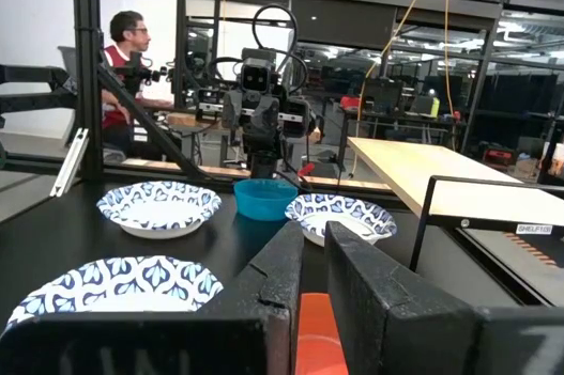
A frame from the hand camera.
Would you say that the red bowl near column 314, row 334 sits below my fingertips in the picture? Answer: Yes.
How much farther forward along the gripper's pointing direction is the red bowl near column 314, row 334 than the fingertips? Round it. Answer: About 17 centimeters along the axis.
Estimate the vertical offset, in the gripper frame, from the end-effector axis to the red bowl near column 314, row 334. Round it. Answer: The gripper should go 20 centimeters down.
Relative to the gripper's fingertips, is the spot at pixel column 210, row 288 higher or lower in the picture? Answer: In the picture, the spot at pixel column 210, row 288 appears lower than the gripper's fingertips.
